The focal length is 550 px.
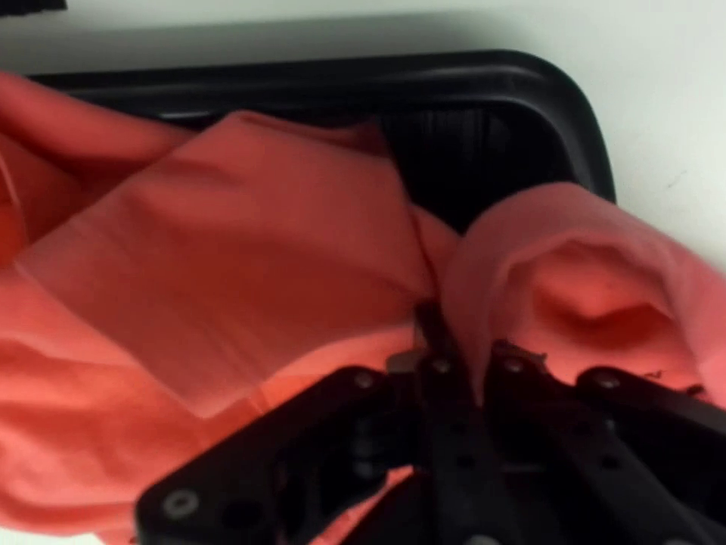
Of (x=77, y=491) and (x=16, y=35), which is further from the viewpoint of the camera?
(x=77, y=491)

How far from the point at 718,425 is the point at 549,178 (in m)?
0.091

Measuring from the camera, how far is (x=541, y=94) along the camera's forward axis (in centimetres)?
16.1

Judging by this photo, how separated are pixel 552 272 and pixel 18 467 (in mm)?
197

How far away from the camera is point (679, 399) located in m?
0.116

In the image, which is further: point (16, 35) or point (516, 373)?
point (16, 35)

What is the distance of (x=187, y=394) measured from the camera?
0.511 feet

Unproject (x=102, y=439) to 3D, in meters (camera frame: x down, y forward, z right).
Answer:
(0.063, 0.204, -0.098)

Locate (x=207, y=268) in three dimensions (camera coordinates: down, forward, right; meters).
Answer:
(-0.001, 0.161, -0.046)

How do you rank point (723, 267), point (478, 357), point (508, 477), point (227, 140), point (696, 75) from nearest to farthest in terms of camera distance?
point (508, 477)
point (478, 357)
point (227, 140)
point (696, 75)
point (723, 267)

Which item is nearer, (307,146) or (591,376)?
(591,376)

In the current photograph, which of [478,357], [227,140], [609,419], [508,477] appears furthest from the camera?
[227,140]

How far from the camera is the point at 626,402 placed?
0.115 m

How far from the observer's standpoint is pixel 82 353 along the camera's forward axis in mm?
172

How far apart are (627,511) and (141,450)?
18.1cm

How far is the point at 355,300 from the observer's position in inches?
6.56

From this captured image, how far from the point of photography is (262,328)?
163mm

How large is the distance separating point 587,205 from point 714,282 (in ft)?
0.131

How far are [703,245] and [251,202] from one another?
0.543 feet

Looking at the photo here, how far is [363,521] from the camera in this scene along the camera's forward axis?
87 millimetres

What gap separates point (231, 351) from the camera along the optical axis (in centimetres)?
16.1

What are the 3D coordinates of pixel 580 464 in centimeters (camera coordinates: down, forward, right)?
(3.1, 9.0, 3.5)

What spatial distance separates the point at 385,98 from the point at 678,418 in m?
0.112
